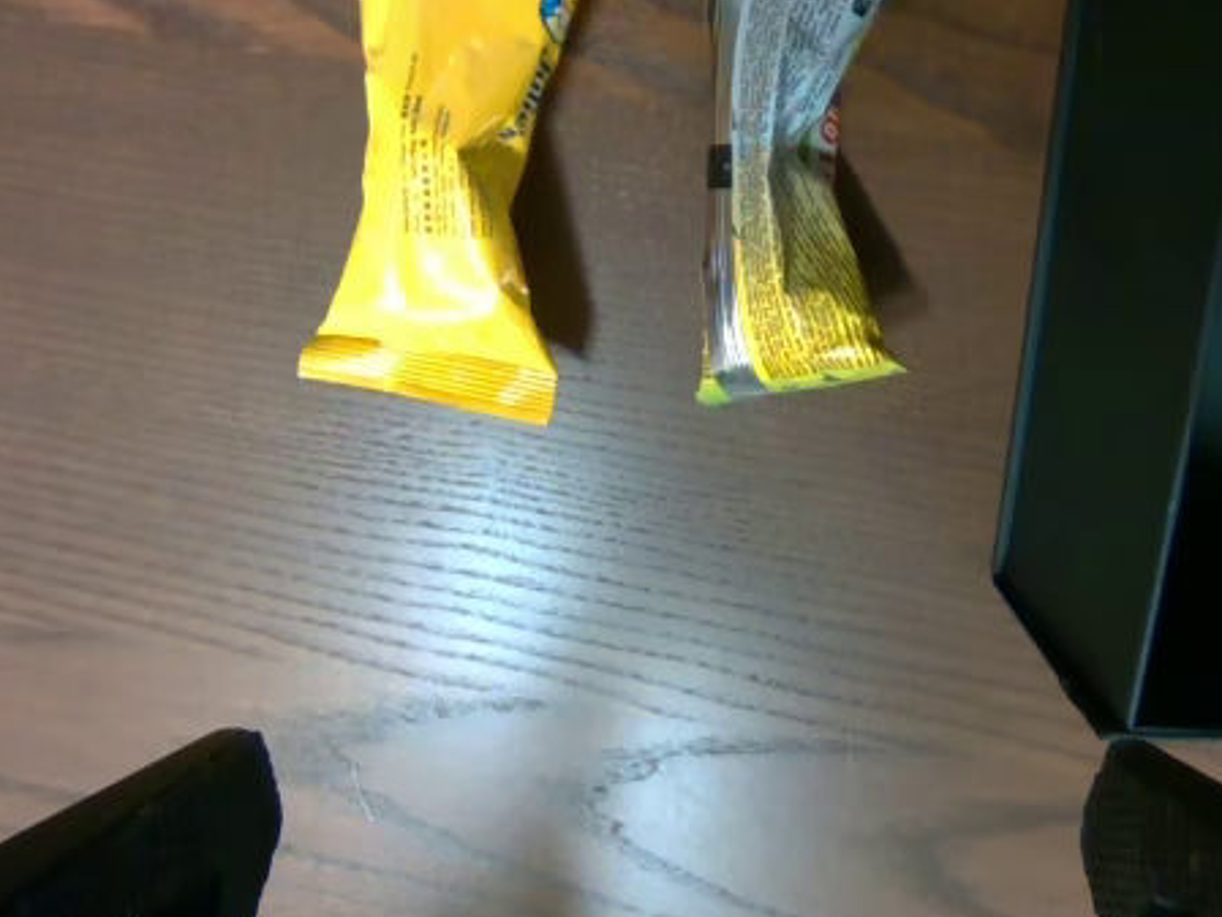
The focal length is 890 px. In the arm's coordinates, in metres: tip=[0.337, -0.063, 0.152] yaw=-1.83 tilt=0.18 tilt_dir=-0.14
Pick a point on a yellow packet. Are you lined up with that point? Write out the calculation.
Yellow packet: at (428, 336)
Spot straight below the gripper: (685, 431)
Error right in the image: about -0.062 m
Error up in the image: about 0.030 m
Image right, in the arm's axes = (cos(yaw), sin(yaw)) = (cos(-1.83), sin(-1.83)) = (-0.256, -0.967)
Image up, in the arm's axes = (-sin(yaw), cos(yaw)) = (0.967, -0.256)
Move = error right * image right + error up * image up = -0.062 * (-0.256, -0.967) + 0.030 * (0.967, -0.256) = (0.045, 0.052) m
New position = tip + move = (0.337, -0.063) + (0.045, 0.052) = (0.382, -0.011) m
Length of the move = sqrt(0.045^2 + 0.052^2) = 0.069 m
Lined up (within 0.02 m)? 0.069 >= 0.02, so no
